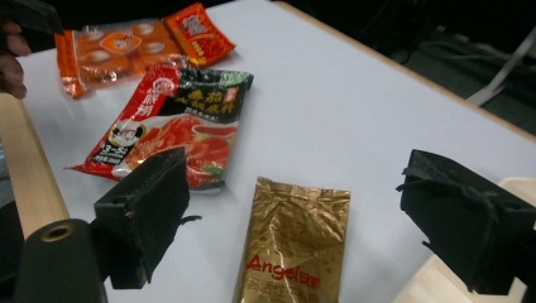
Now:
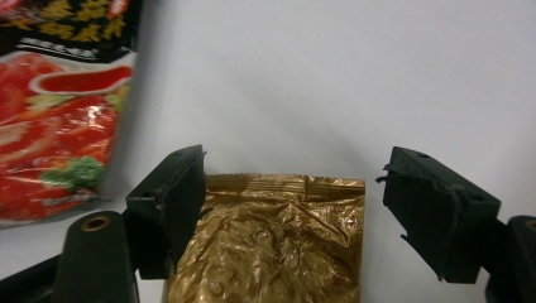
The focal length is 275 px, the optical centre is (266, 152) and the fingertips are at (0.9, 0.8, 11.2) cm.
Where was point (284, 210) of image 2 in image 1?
[309, 203]
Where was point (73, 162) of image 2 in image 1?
[211, 165]
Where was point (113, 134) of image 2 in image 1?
[227, 156]
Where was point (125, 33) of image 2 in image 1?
[233, 111]
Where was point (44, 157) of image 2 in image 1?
[200, 160]
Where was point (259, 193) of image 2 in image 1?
[297, 195]
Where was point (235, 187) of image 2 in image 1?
[286, 190]
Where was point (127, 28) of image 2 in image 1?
[234, 108]
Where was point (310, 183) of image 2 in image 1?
[323, 192]
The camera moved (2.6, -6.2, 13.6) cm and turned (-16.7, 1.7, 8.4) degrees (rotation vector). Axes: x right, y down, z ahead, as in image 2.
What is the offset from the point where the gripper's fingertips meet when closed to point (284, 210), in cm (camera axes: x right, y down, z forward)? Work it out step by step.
In image 1: (309, 203)
Lens distortion: small
Corrected for the turn = (309, 203) rotated by (16.7, -1.7, -8.4) degrees = (301, 116)
Parallax in y = 116 - 210 = -94 px
Pixels from centre = 116 - 152 = -36 px
Depth = (focal length * move down - pixels from centre * move ahead) / parallax = (275 * (-6.2) - (-36) * 13.6) / (-94) = (-1705 - (-489.6)) / (-94) = -1215.4 / (-94) = 12.9 cm
Right of the camera = (x - centre x) * depth / focal length = (284 - 266) * 12.9 / 275 = 0.8 cm
Down from the camera = (y - centre y) * depth / focal length = (210 - 152) * 12.9 / 275 = 2.7 cm
Offset = (right, down, depth) - fingertips = (0.8, 2.7, 12.9) - (0.9, 0.8, 11.2) = (-0.1, 1.9, 1.7) cm
Would the fingertips close on that exact spot? no
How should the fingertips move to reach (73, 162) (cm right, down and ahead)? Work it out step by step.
In image 1: (211, 165)
Lens distortion: small
Corrected for the turn = (211, 165) rotated by (16.7, -1.7, -8.4) degrees = (197, 93)
Parallax in x = 197 - 73 = 124 px
Pixels from centre = 197 - 266 = -69 px
Depth = (focal length * move right - pixels from centre * move ahead) / parallax = (275 * 2.6 - (-69) * 13.6) / 124 = (715 - (-938.4)) / 124 = 1653.4 / 124 = 13.3 cm
Right of the camera = (x - centre x) * depth / focal length = (73 - 266) * 13.3 / 275 = -9.3 cm
Down from the camera = (y - centre y) * depth / focal length = (162 - 152) * 13.3 / 275 = 0.5 cm
Offset = (right, down, depth) - fingertips = (-9.3, 0.5, 13.3) - (0.9, 0.8, 11.2) = (-10.2, -0.3, 2.1) cm
Would the fingertips close on that exact spot? no
